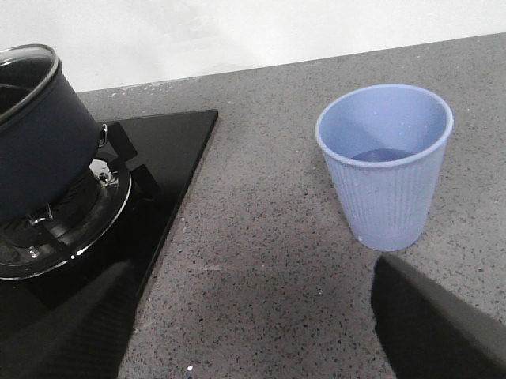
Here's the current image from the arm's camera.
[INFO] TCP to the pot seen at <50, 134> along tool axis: 220 mm
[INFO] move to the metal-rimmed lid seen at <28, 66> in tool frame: 209 mm to the left, then 43 mm up, then 285 mm forward
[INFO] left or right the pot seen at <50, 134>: left
